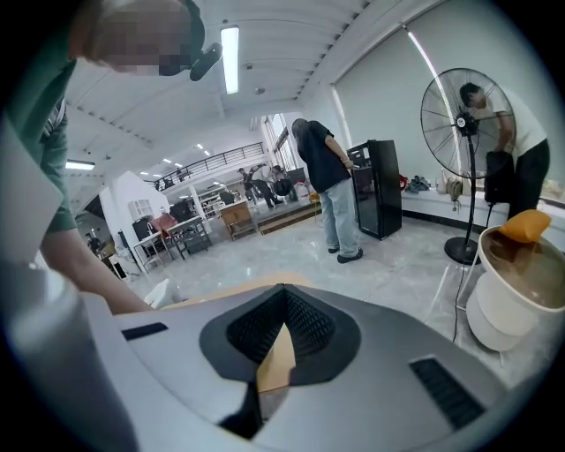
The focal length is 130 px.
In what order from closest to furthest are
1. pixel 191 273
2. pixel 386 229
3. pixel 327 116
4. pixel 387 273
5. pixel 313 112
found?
1. pixel 387 273
2. pixel 386 229
3. pixel 191 273
4. pixel 327 116
5. pixel 313 112

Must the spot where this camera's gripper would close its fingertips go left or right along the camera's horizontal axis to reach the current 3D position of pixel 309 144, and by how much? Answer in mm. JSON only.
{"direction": "right", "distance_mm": 190}

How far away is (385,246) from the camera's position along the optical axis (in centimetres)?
121.4

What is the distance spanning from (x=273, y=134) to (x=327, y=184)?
476.3 centimetres

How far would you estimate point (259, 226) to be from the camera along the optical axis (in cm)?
295.6

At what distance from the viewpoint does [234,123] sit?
2587mm

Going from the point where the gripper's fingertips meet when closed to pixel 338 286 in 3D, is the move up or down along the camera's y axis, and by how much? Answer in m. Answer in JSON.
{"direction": "down", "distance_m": 0.484}

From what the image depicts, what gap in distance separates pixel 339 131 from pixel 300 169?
1543mm

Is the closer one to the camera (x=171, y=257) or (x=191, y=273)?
(x=191, y=273)

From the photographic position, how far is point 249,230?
3.083 metres

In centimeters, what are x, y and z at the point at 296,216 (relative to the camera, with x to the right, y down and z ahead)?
(19.4, -7.7, 293.7)

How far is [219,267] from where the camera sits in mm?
1863

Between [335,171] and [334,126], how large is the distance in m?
2.000

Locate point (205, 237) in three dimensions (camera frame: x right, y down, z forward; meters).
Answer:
(-2.055, 0.422, 3.021)

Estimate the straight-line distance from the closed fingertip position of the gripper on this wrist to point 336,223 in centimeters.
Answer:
115.5

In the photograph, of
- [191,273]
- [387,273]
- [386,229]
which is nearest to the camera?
[387,273]

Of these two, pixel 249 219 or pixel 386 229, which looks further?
pixel 249 219

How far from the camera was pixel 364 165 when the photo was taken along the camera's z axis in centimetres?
122.9

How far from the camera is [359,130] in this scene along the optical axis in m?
1.952

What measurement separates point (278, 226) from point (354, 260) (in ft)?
5.860

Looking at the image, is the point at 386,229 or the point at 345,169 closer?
the point at 345,169

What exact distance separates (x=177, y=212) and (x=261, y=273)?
3.096m

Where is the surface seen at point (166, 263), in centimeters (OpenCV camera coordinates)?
(-309.9, 111.2, 264.2)

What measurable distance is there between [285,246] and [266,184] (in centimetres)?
219.1

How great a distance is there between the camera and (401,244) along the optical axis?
1.147 metres

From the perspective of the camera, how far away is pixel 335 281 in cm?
104.2

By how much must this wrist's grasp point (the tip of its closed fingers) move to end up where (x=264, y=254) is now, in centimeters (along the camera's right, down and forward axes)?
(-32.5, 44.6, 177.1)
